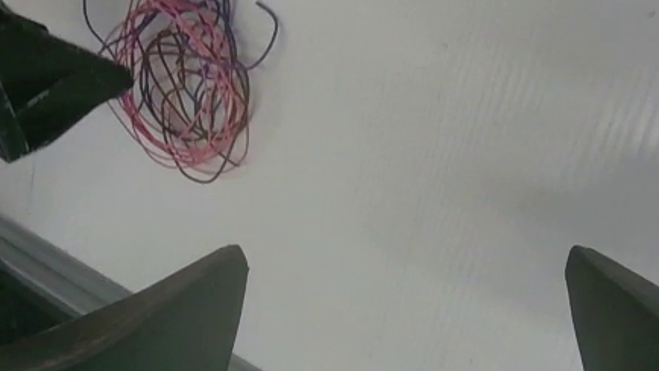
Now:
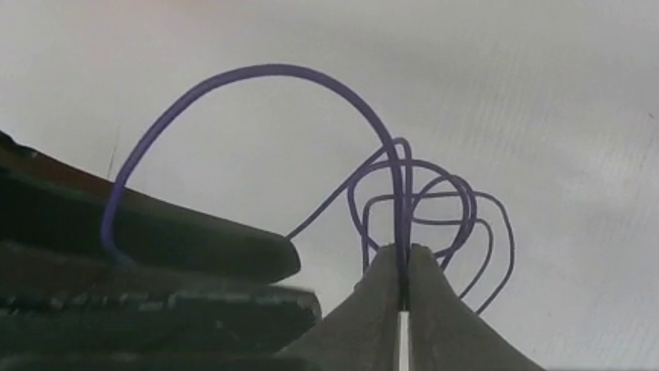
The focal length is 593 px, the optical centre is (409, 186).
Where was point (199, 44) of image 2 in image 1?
[66, 14]
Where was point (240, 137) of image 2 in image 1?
hidden
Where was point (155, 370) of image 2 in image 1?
on the gripper
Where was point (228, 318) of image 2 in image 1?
moved
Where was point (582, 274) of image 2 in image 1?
[398, 208]
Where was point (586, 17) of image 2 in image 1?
out of view
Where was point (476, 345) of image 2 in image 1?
on the gripper
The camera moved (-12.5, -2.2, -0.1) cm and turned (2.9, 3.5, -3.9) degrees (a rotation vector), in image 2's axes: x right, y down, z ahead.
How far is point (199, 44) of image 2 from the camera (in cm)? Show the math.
Match in image 1: (66, 14)
Lens distortion: small
Corrected for the turn = (66, 14) rotated by (-2.9, -3.5, 3.9) degrees = (33, 16)
Parallax in x = 33 - 199 = -166 px
Pixels from centre = 33 - 409 = -376 px
Depth = (focal length · move right - pixels from centre · move ahead) / parallax = (593 · (-12.5) - (-376) · (-0.1)) / (-166) = (-7412.5 - 37.6) / (-166) = -7450.1 / (-166) = 44.9 cm
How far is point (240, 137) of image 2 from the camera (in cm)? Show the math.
Match in image 1: hidden, so can't triangulate
Estimated depth ≈ 42.4 cm
